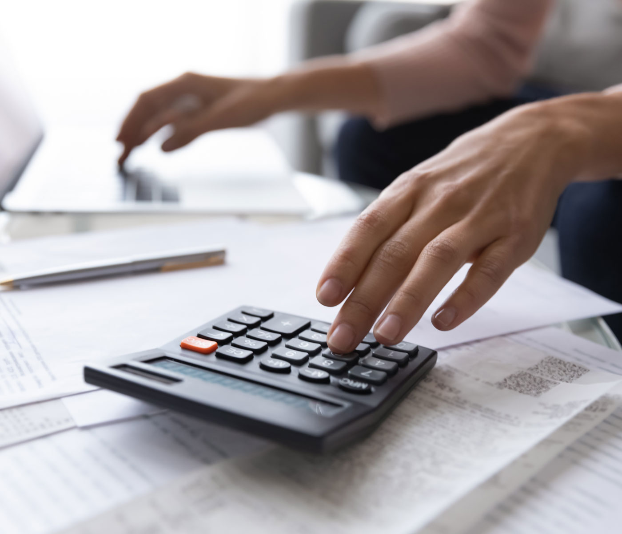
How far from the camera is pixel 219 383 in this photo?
0.91 ft

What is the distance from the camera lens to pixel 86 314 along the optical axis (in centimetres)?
40

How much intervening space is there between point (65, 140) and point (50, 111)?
66.9 inches

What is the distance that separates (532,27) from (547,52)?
664 millimetres

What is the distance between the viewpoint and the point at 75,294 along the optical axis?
0.43 metres

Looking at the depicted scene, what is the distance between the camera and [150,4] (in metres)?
2.30

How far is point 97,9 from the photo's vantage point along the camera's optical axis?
88.7 inches

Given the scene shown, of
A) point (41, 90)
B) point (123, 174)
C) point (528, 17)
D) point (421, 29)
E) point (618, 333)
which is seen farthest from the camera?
point (41, 90)

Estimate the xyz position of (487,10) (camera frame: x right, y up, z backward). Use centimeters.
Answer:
(32, 46, -104)

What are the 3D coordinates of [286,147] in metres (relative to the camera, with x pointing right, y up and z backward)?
(-0.09, 0.47, -2.24)

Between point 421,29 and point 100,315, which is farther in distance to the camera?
point 421,29

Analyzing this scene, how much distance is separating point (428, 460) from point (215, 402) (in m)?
0.10

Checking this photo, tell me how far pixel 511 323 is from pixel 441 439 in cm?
17

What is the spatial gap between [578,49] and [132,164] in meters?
1.28

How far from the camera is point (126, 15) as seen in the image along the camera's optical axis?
2289 mm

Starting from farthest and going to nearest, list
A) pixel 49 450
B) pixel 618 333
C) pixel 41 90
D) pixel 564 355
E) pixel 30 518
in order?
pixel 41 90 > pixel 618 333 > pixel 564 355 > pixel 49 450 > pixel 30 518

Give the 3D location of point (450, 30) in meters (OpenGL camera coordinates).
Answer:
(0.26, 0.43, -1.05)

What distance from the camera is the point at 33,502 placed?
0.22 meters

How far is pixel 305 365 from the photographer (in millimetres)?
301

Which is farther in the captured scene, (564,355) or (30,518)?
(564,355)

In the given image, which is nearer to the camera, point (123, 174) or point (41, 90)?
point (123, 174)

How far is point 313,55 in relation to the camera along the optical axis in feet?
5.90

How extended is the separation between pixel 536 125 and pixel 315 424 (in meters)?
0.34
